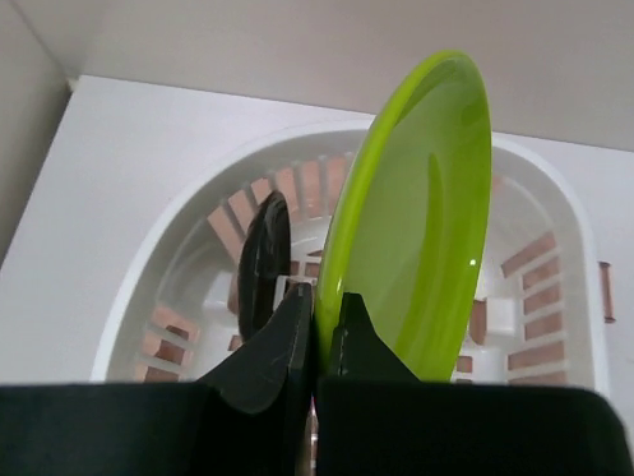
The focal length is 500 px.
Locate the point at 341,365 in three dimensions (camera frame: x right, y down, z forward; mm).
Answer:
(4, 22, 88)

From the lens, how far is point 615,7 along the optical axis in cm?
39.1

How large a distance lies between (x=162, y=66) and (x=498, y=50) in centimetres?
35.9

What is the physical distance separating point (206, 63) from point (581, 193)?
43.7 cm

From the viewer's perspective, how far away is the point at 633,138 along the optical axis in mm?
535

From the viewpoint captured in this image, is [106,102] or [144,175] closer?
[144,175]

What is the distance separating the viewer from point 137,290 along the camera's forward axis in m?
0.342

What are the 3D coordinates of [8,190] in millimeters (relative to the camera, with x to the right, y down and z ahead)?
(-325, -50, 547)

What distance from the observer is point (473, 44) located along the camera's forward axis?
0.457 meters

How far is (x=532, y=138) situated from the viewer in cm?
56.6

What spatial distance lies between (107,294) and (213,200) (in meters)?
0.196

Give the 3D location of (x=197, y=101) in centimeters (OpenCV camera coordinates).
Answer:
(-13.8, -15.8, 59.0)

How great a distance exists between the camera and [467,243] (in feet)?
0.726

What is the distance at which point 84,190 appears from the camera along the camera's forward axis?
1.803 feet

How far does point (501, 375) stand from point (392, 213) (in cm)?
33.3

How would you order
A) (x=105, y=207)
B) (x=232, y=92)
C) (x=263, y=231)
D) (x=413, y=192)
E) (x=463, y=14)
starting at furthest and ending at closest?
(x=232, y=92) > (x=105, y=207) > (x=463, y=14) > (x=263, y=231) > (x=413, y=192)

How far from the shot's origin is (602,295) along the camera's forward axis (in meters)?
0.353

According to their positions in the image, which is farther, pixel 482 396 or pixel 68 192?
pixel 68 192

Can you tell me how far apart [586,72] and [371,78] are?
0.688 ft

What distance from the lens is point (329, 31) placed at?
0.476 metres

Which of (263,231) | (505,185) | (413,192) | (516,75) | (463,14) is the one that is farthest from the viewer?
(516,75)

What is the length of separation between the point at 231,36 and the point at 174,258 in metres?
0.254

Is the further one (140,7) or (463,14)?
(140,7)
